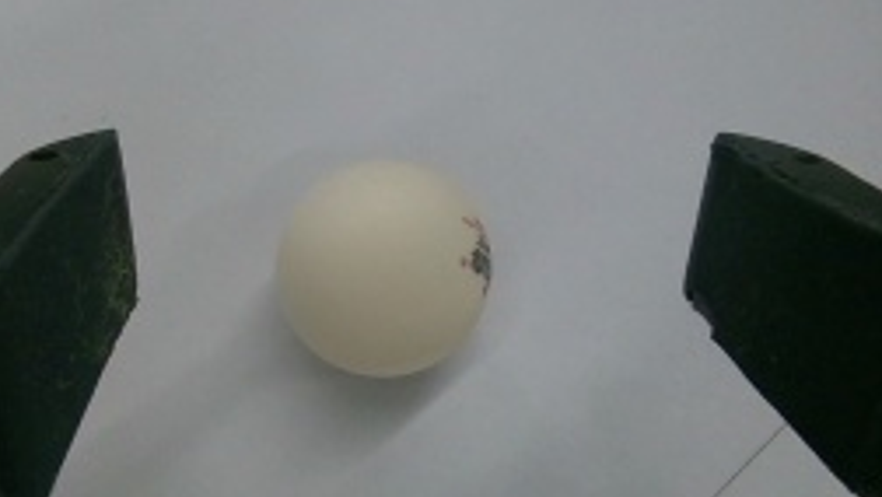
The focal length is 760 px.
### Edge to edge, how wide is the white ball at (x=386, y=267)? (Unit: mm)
36

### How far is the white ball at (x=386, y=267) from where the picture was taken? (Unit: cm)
12.4

